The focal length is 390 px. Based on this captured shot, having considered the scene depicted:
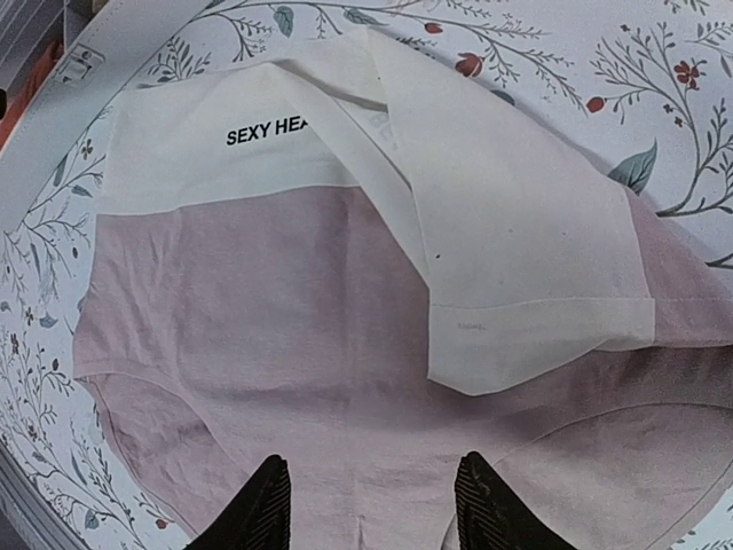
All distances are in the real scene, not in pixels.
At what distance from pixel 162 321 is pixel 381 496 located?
0.435 ft

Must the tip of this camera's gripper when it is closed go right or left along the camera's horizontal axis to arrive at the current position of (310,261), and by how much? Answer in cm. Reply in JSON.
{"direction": "left", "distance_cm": 2.4}

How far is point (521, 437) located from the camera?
128 millimetres

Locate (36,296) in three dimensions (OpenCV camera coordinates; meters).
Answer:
(-0.250, 0.018, 0.220)

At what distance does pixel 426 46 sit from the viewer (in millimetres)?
143

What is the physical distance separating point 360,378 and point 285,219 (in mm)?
71

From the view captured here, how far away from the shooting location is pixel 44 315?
216 millimetres

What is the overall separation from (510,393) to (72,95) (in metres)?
0.283

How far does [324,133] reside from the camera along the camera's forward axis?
0.154m

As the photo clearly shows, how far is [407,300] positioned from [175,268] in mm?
113

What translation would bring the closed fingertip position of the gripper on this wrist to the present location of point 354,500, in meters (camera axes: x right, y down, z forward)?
(-0.007, 0.043, 0.052)

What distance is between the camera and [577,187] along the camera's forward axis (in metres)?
0.118

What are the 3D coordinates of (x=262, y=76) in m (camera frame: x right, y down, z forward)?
(-0.050, -0.093, 0.165)

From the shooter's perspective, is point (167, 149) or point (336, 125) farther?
point (167, 149)

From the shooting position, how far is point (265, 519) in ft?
0.229

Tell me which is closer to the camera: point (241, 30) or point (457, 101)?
point (457, 101)

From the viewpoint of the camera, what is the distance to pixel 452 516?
0.134 meters

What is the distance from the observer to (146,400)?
18.0 centimetres

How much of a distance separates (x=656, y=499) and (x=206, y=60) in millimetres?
297

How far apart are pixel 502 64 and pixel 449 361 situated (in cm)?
11.5

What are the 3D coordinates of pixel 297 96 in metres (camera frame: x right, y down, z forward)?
(-0.031, -0.077, 0.158)

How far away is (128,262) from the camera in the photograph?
18.6 cm

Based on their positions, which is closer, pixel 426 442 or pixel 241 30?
pixel 426 442

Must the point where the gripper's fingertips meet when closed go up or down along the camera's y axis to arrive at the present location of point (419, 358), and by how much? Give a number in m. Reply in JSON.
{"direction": "up", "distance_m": 0.021}

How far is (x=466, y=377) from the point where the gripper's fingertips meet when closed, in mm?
47
